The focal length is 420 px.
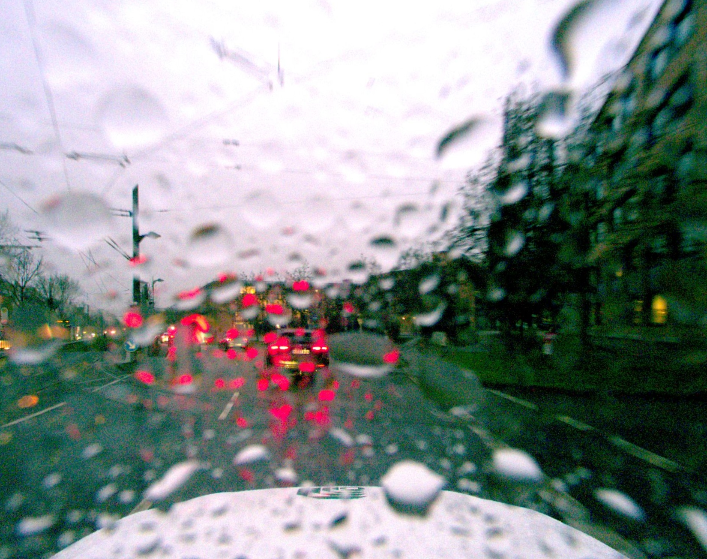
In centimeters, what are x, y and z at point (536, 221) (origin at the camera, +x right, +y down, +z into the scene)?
(503, -154, 1226)

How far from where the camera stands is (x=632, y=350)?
19557mm

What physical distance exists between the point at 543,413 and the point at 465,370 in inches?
282

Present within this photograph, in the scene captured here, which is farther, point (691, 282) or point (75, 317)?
point (691, 282)

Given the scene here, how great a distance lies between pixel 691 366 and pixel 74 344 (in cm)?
2210

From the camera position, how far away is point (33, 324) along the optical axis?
39.0 m

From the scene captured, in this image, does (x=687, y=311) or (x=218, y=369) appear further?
(x=687, y=311)

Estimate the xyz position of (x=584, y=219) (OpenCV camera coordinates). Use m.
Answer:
(7.16, -1.78, 13.90)

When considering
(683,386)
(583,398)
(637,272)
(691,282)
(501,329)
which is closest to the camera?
(583,398)

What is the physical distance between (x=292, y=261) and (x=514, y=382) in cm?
2966

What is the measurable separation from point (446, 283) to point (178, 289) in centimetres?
2277

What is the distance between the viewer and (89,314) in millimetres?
17221

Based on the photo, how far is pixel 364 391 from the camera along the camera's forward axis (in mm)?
9947

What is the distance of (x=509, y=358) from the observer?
17.4 meters

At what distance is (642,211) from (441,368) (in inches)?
312

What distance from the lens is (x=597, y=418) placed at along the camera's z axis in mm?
6594

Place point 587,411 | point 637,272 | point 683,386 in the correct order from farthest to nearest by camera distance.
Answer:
point 637,272 → point 683,386 → point 587,411

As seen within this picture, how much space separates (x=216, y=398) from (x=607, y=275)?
35.6 m

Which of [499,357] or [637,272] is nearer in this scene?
[499,357]

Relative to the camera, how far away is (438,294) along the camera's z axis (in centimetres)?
3441

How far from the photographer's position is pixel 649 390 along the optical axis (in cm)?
961

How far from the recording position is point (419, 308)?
35509 mm

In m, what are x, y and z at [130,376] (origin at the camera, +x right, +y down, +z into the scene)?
(-10.07, 4.25, 17.59)
